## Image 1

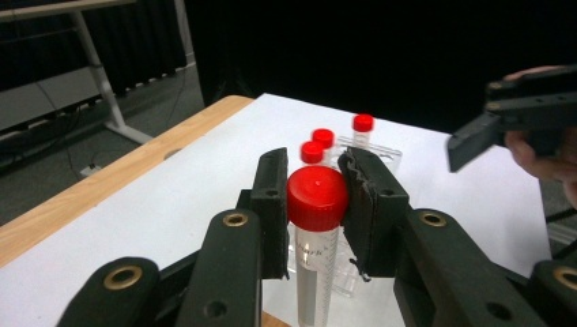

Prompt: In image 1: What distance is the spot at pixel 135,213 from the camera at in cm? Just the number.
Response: 36.8

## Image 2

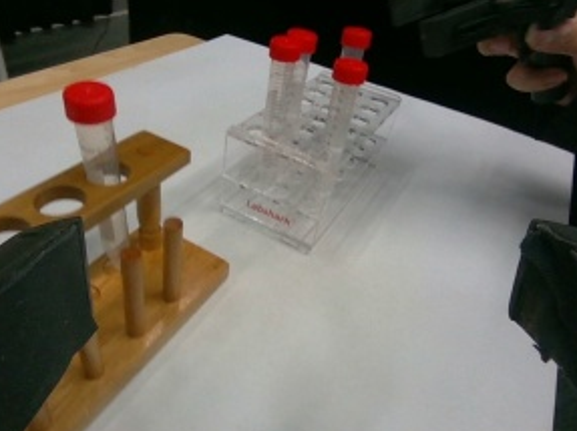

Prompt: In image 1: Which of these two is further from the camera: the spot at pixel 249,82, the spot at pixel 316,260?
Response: spot at pixel 249,82

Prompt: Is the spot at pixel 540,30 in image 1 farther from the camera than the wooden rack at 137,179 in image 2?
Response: Yes.

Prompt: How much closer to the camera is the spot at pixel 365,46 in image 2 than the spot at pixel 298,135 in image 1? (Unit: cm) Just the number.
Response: 17.5

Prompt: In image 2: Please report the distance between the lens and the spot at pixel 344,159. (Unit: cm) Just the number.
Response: 29.8

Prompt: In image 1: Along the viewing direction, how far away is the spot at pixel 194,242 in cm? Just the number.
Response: 33.1

